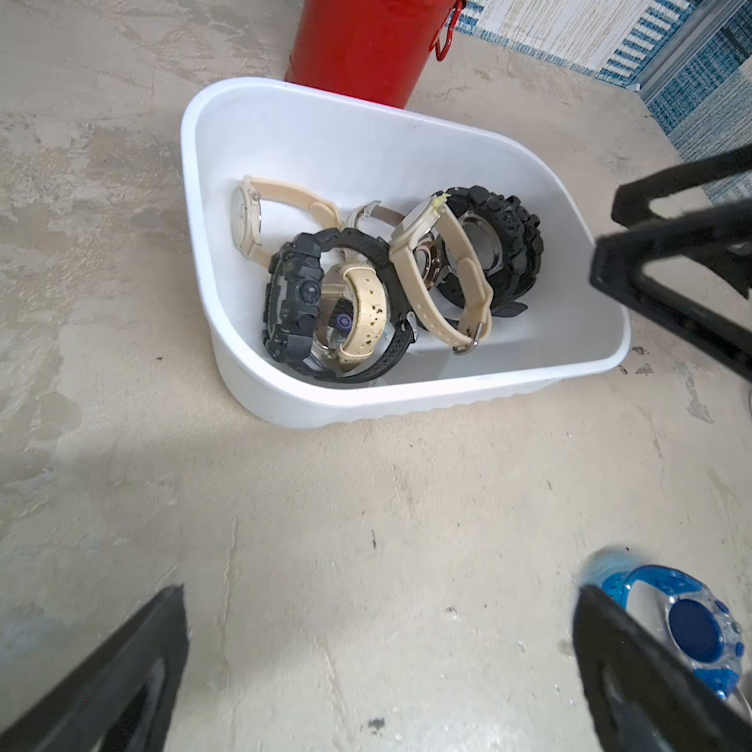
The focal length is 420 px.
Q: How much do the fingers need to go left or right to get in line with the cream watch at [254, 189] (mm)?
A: For the cream watch at [254, 189]: 69 millimetres left.
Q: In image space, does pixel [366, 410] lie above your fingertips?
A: Yes.
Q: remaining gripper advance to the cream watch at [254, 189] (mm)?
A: The cream watch at [254, 189]: 180 millimetres.
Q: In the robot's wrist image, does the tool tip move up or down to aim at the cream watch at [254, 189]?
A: Up, toward the cream watch at [254, 189].
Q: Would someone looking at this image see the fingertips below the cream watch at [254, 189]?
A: Yes.
